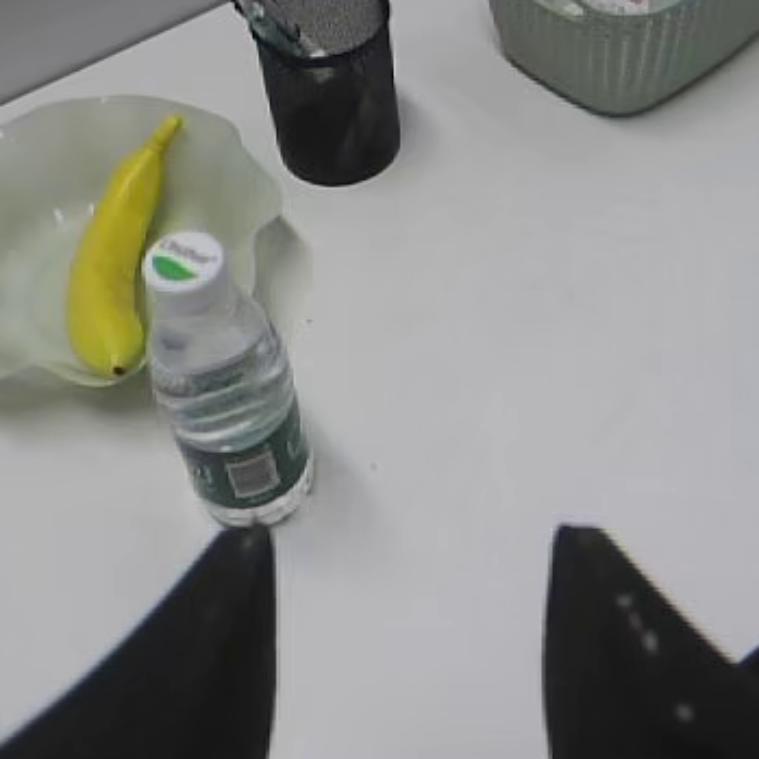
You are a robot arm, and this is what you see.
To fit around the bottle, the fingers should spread 54 mm.
